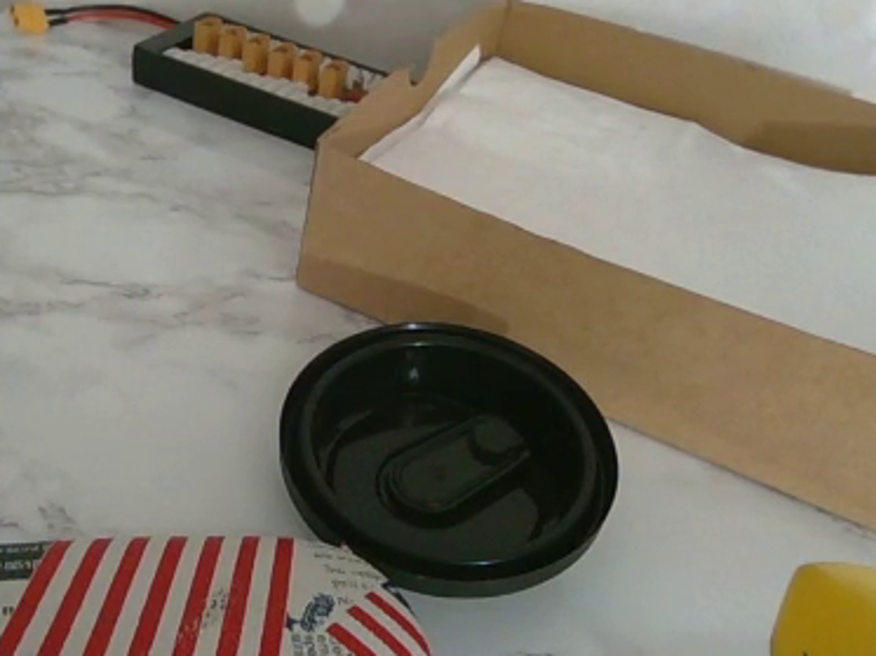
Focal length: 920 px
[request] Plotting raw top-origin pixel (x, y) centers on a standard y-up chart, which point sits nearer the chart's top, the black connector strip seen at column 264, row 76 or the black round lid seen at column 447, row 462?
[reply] The black round lid.
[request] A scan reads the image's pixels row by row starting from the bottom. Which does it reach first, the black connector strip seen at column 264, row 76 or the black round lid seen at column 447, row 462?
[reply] The black round lid.
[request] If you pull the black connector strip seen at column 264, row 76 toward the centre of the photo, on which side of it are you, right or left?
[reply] Right.
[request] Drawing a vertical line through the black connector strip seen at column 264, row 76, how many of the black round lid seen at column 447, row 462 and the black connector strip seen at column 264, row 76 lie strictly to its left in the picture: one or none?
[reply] None.
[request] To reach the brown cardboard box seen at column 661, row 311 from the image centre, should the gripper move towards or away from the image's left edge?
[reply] Away from.
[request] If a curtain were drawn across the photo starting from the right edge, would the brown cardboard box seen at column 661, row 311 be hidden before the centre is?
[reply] Yes.
